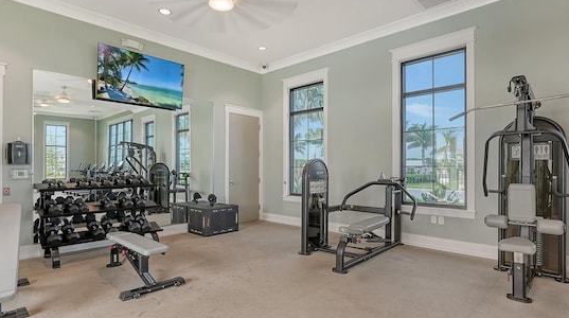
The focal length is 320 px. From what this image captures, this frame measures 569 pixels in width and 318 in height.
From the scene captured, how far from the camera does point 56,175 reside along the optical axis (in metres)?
4.90

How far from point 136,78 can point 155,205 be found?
2236mm

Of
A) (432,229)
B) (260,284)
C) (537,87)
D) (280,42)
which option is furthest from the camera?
(280,42)

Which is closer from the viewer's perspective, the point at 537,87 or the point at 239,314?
the point at 239,314

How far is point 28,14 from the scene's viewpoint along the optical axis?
4.48 metres

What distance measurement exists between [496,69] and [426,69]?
1.06 metres

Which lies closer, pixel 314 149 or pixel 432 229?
pixel 432 229

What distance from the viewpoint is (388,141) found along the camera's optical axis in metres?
5.91

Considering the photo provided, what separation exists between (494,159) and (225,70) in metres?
5.40

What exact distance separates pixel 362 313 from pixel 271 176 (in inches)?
200

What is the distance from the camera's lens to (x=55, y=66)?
15.5 ft

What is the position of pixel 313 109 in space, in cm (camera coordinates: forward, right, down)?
(723, 62, -110)

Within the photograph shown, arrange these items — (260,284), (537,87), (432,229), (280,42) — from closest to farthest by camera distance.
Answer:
1. (260,284)
2. (537,87)
3. (432,229)
4. (280,42)

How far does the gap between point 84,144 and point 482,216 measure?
6655mm

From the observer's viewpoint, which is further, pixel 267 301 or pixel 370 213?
pixel 370 213

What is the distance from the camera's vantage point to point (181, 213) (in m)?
6.49

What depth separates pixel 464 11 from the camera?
513 centimetres

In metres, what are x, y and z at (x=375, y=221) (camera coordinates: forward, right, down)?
(4.67, 1.29, 0.89)

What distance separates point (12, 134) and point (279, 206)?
17.2ft

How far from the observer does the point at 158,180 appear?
20.6 feet

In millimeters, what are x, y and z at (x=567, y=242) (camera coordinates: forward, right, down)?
(4305, 3593, 1063)

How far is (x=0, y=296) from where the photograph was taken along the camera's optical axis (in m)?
2.58

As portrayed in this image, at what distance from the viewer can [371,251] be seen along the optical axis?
4.83 metres
